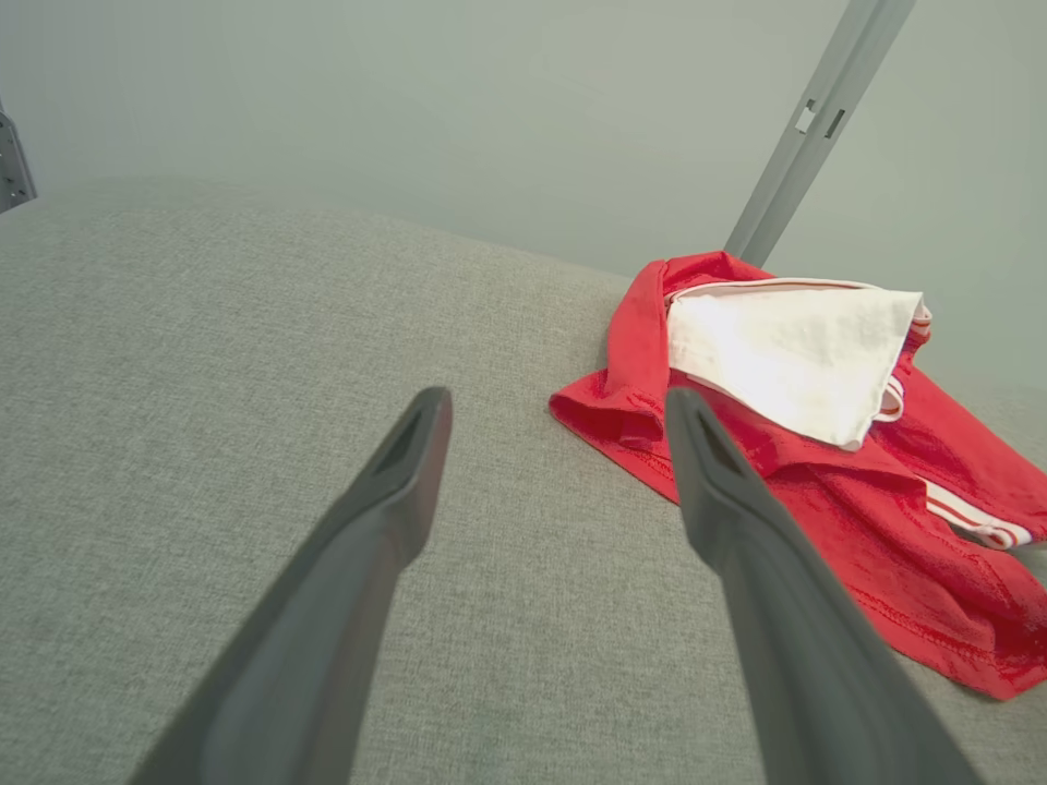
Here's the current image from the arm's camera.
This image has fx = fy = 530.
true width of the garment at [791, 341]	0.113 m
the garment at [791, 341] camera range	0.288 m
